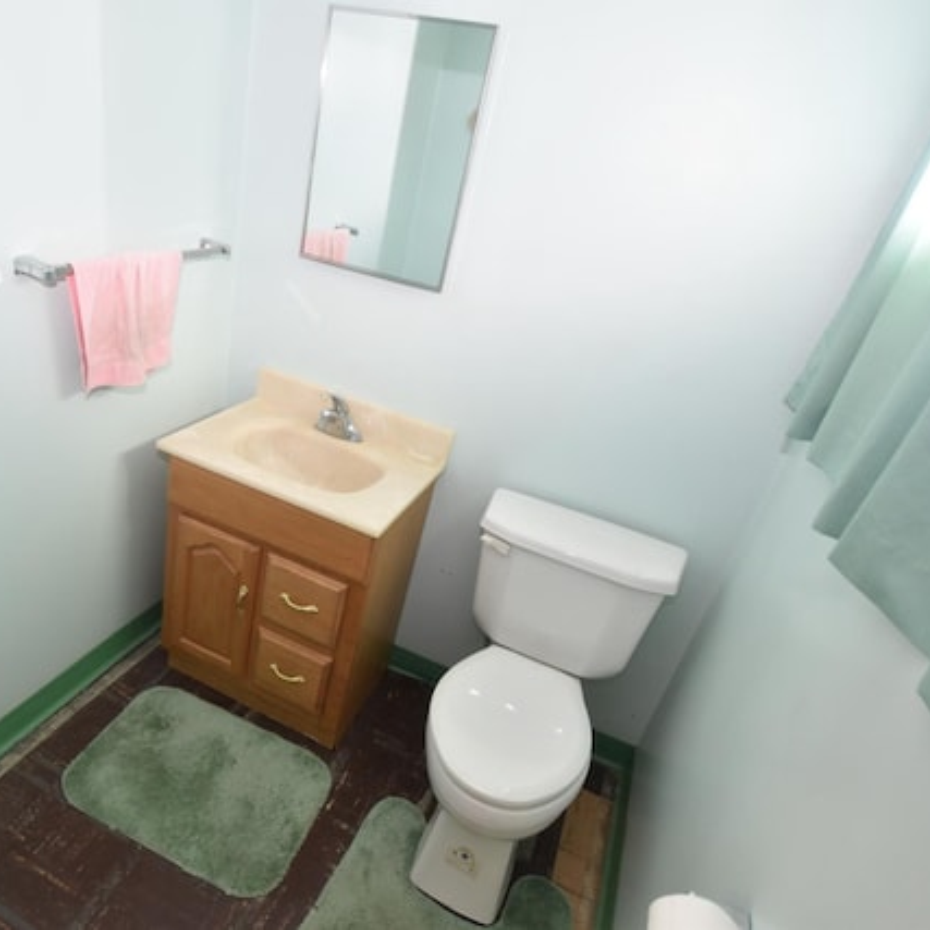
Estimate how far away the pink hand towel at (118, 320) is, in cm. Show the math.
Edges: (125, 255), (125, 388)
True span ≈ 30.3 cm
Span in pixels = 388 − 255 = 133 px
Focal length ≈ 640 px
Depth = focal length × true span / span in pixels = 640 × 30.3 / 133 = 145.8 cm
